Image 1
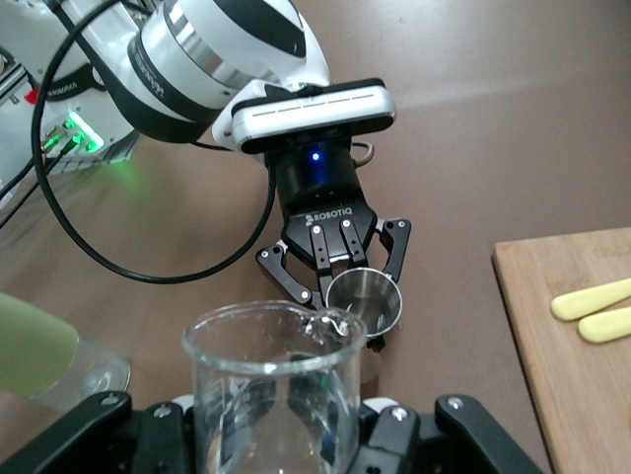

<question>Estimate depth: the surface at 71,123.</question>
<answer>0.725 m</answer>
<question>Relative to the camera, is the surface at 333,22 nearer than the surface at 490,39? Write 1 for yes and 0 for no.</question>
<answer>0</answer>
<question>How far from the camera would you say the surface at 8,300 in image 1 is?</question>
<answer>0.325 m</answer>
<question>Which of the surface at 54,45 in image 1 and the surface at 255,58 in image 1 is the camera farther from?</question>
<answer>the surface at 54,45 in image 1</answer>
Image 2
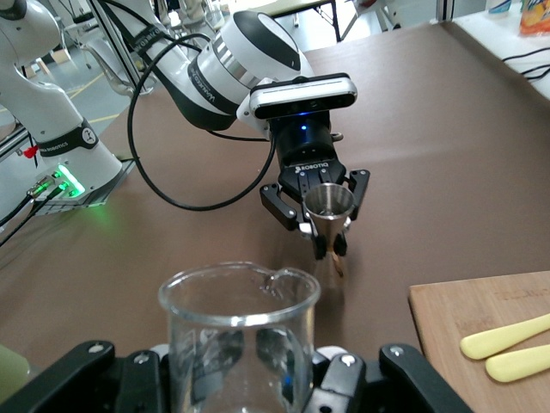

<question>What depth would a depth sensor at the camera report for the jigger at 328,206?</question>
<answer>0.311 m</answer>
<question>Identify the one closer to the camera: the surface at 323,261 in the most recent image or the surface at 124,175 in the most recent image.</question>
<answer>the surface at 323,261 in the most recent image</answer>
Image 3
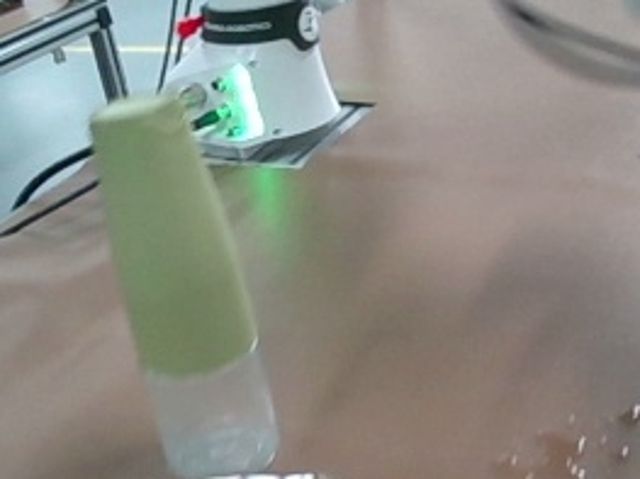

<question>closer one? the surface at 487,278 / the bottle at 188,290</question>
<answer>the bottle at 188,290</answer>
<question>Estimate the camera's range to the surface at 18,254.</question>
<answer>0.908 m</answer>
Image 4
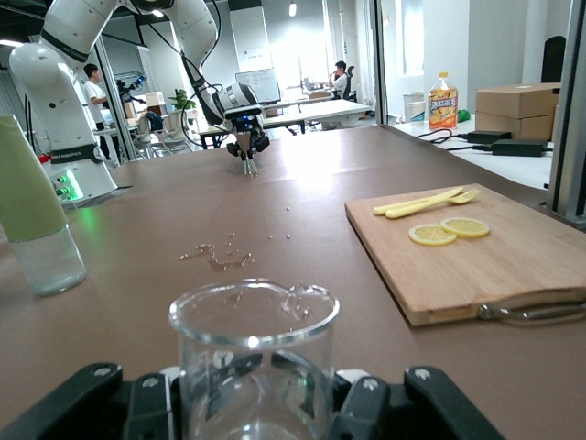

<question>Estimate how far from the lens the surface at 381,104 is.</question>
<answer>1.539 m</answer>
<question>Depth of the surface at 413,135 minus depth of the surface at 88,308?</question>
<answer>0.826 m</answer>
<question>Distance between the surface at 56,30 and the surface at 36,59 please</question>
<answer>0.097 m</answer>
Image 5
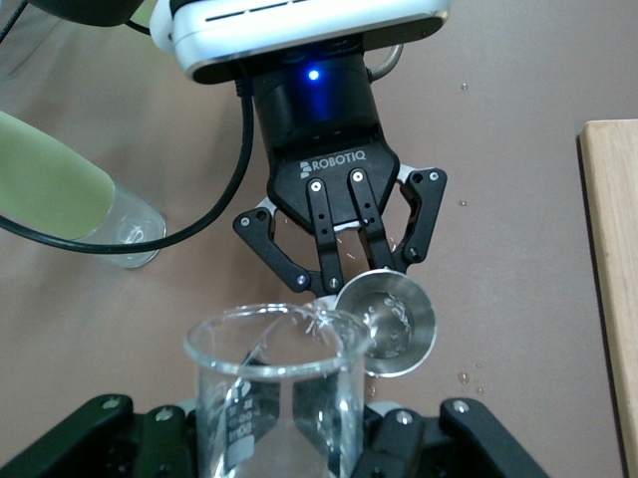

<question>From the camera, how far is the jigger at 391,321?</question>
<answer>0.190 m</answer>
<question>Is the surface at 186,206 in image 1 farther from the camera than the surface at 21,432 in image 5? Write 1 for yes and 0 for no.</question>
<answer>1</answer>
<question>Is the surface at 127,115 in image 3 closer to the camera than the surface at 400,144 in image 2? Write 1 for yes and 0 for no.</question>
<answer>1</answer>
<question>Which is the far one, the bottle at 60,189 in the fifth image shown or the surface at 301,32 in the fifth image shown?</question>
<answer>the bottle at 60,189 in the fifth image shown</answer>
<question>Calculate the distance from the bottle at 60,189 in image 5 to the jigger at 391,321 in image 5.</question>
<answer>0.272 m</answer>
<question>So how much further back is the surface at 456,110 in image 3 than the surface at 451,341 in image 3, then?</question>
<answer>0.425 m</answer>
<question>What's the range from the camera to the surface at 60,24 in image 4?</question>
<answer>0.847 m</answer>
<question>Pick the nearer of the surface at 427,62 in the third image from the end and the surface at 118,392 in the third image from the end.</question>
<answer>the surface at 118,392 in the third image from the end</answer>
